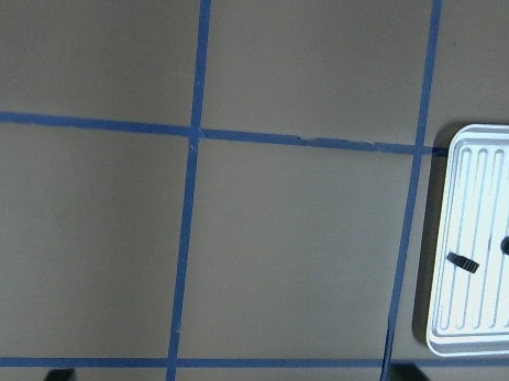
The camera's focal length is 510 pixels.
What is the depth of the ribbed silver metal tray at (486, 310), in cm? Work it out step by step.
Real span ≈ 26.3 cm
Opposite edges: (483, 125), (483, 354)
Span in the image = 354 - 125 = 229 px
Depth = focal length · real span / span in the image = 510 · 26.3 / 229 = 58.6 cm
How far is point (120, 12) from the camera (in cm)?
46.7
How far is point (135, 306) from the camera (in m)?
0.52
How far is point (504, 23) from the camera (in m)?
0.53
